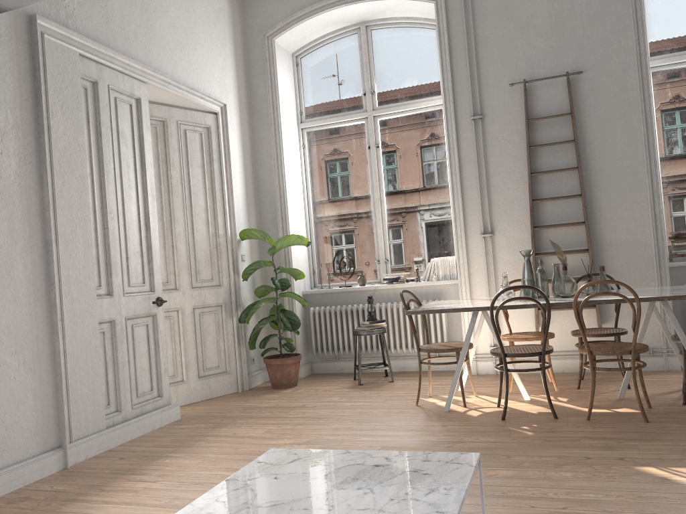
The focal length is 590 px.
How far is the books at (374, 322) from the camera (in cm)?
599.3
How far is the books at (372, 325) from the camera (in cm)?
599.3
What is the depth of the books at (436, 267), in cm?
635.7
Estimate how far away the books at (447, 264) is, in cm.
632.0
